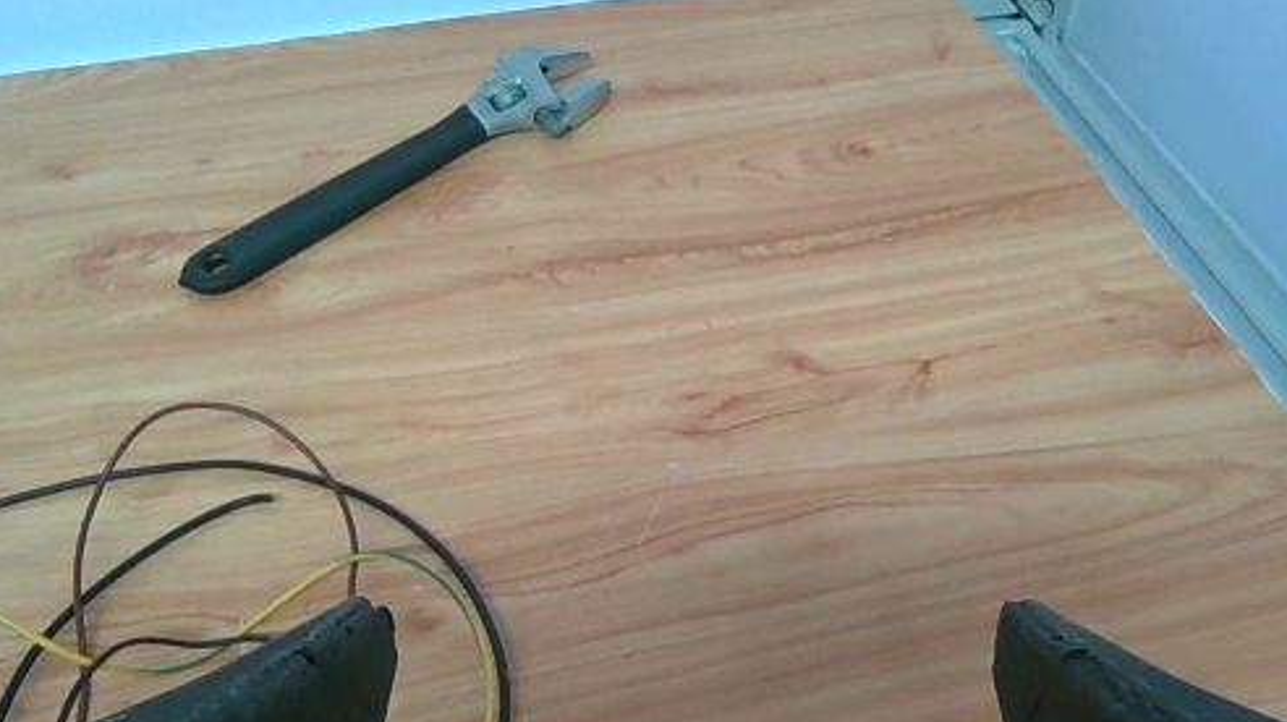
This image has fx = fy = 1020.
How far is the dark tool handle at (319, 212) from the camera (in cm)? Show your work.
Physical span ≈ 12.8 cm
Edges: (186, 287), (479, 124)
Span in pixels = √((479 − 186)² + (287 − 124)²) = 335 px
Depth = focal length × physical span ÷ span in pixels = 1020 × 12.8 ÷ 335 = 39.0 cm
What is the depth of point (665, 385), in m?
0.320
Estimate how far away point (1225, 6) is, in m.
0.409
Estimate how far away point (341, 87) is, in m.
0.441
